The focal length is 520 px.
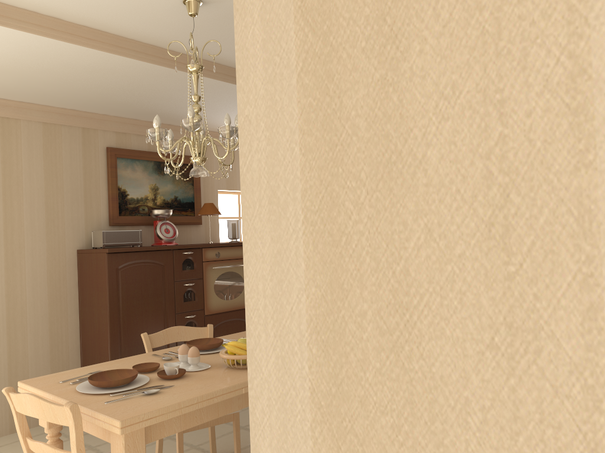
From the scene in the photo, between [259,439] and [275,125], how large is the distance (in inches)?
7.6

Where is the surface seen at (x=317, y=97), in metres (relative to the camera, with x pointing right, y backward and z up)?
(0.01, -0.29, 0.07)

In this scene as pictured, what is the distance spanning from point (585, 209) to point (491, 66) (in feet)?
0.24

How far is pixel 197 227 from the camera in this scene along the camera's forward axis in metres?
5.25

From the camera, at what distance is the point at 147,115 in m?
4.61

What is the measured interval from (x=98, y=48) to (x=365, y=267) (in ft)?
10.4

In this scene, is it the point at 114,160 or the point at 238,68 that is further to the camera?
the point at 114,160

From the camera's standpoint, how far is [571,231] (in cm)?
21

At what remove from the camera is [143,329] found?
421 centimetres

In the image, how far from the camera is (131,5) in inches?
105

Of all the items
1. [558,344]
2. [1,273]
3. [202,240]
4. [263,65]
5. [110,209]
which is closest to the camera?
[558,344]

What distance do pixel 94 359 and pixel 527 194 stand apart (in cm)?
443

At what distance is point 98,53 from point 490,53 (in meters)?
3.24

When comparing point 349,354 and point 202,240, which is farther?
point 202,240

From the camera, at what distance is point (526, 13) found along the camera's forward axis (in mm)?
215

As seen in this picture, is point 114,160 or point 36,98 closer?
point 36,98

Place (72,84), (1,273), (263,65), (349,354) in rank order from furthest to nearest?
1. (1,273)
2. (72,84)
3. (263,65)
4. (349,354)

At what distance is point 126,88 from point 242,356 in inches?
91.1

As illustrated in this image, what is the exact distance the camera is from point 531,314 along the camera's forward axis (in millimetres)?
216

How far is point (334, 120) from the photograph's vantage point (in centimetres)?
28

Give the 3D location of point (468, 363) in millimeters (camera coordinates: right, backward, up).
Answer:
(74, -234, -61)

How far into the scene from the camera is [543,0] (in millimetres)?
212

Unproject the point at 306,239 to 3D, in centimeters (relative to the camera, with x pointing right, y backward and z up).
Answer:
(0, -30, -1)
